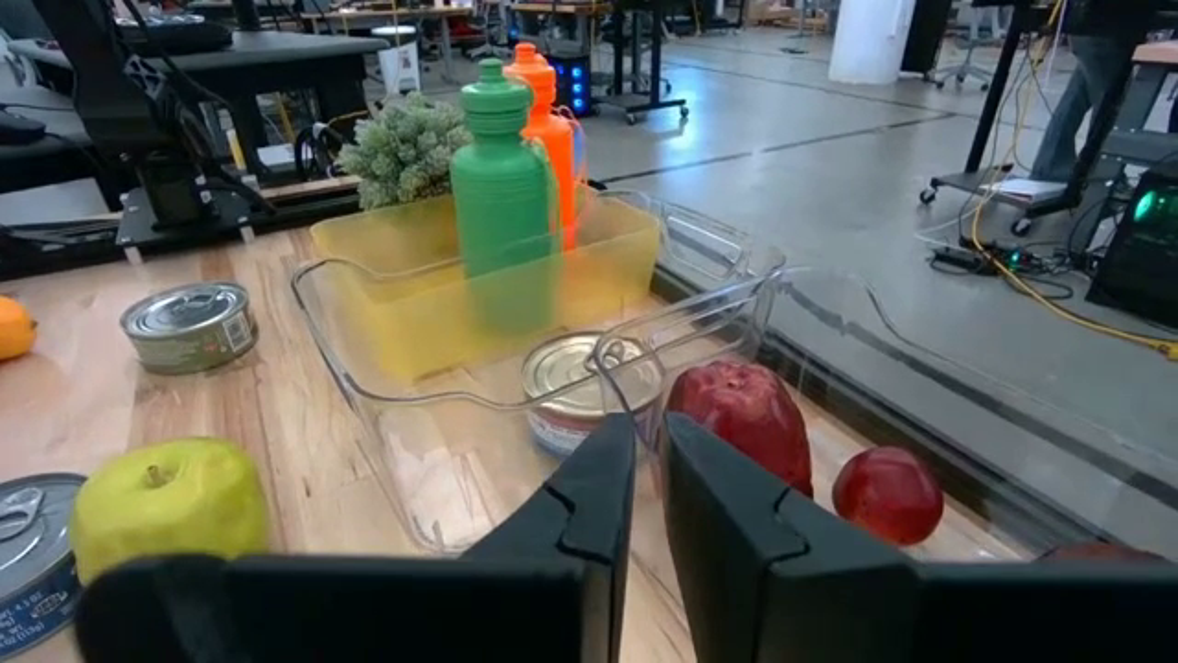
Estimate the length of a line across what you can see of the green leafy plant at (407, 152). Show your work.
Actual size: about 9.3 cm
Endpoints: (384, 107), (429, 196)
Size in the image = sqrt((429 - 384)^2 + (196 - 107)^2) = 100 px
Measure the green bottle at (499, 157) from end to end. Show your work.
Actual size: about 19.4 cm
Endpoints: (487, 59), (521, 330)
Size in the image = sqrt((521 - 487)^2 + (330 - 59)^2) = 273 px
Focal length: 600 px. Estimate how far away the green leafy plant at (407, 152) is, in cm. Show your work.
Depth = focal length * actual size / size in the image = 600 * 9.3 / 100 = 55.8 cm
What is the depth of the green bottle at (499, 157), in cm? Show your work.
Depth = focal length * actual size / size in the image = 600 * 19.4 / 273 = 42.6 cm
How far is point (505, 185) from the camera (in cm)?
41.6
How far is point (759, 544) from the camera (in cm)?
6.1
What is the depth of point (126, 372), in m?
0.446
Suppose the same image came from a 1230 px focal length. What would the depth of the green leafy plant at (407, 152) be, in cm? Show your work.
Depth = focal length * actual size / size in the image = 1230 * 9.3 / 100 = 114.4 cm
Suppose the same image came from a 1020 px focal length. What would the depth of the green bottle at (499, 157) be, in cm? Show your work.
Depth = focal length * actual size / size in the image = 1020 * 19.4 / 273 = 72.5 cm
